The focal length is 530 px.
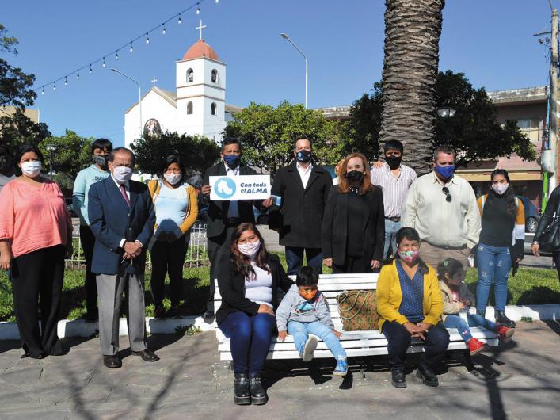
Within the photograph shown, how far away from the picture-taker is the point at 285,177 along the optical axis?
5840mm

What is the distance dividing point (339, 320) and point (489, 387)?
1.48 metres

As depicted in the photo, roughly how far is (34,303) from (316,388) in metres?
2.95

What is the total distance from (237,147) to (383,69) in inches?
142

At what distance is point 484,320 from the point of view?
4970 millimetres

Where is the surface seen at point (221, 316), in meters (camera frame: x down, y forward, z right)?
(0.94, 4.66, -0.52)

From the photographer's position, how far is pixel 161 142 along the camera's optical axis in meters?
48.1

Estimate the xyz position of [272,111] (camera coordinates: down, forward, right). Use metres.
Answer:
(-7.25, 38.65, -0.58)

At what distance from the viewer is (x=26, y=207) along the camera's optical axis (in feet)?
17.2

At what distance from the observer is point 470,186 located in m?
5.57

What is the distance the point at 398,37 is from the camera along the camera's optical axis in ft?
26.7

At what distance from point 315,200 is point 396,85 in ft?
10.7

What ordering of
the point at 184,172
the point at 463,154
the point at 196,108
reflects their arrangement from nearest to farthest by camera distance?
the point at 184,172, the point at 463,154, the point at 196,108

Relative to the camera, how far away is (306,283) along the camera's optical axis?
4.68 metres

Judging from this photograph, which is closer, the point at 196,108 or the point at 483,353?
the point at 483,353

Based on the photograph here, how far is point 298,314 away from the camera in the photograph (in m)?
4.74

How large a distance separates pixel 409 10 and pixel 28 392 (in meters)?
7.13

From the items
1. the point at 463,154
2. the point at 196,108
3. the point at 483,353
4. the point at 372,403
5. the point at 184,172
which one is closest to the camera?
the point at 372,403

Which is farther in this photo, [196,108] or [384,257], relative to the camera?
[196,108]

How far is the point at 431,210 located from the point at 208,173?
2.47 meters

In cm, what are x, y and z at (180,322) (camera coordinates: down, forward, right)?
(135, 632, -119)

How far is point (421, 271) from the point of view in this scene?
4.75 meters

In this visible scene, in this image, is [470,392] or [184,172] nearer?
[470,392]
